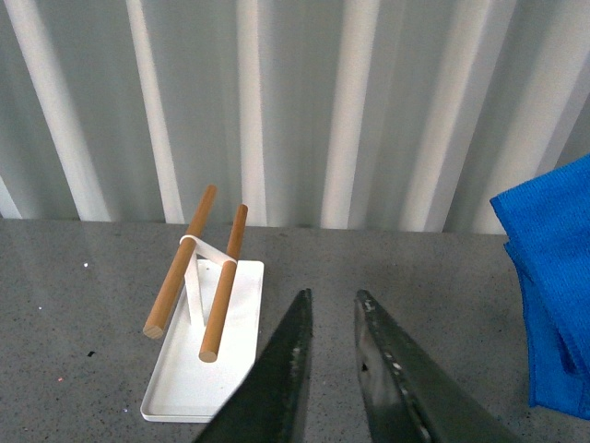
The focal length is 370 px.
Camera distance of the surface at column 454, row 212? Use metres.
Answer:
I'd estimate 0.72 metres.
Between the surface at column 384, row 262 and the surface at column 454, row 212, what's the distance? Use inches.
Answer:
9 inches or so.
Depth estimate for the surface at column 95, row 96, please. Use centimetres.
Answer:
57 centimetres from the camera.
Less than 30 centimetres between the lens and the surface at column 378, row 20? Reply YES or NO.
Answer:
NO
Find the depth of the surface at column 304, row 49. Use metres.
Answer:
Looks like 0.54 metres.
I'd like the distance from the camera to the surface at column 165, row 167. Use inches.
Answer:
Looks like 24 inches.
